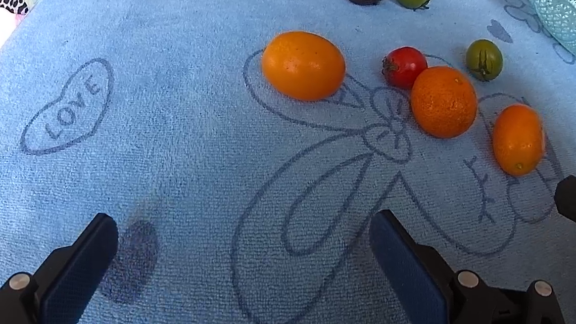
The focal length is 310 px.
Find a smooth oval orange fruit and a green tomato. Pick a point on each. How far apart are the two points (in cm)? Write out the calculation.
Smooth oval orange fruit: at (300, 64), depth ~ 15.0 cm
Green tomato: at (483, 57), depth ~ 16.1 cm
Offset across the image ~ 13.6 cm
Depth offset = 16.1 - 15.0 = 1.1 cm
Straight-line distance = sqrt(offset across the image**2 + depth offset**2) = sqrt(13.6**2 + 1.1**2) = 13.6 cm
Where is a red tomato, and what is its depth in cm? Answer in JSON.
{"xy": [404, 64], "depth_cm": 16.0}
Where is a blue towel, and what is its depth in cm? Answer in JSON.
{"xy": [247, 317], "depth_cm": 10.2}
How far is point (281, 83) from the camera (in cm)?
15.7
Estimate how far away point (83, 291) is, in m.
0.077
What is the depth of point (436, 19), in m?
0.222
